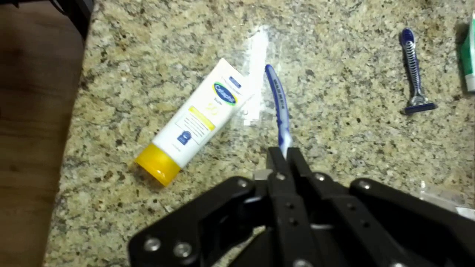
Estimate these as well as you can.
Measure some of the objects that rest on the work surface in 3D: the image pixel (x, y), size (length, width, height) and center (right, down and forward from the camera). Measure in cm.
1. white sunscreen tube: [223, 92]; [15.6, 5.4, 3.3]; [-4.4, -1.6, 31.2] cm
2. blue razor: [419, 102]; [12.5, 3.6, 2.2]; [25.4, -8.9, 39.3] cm

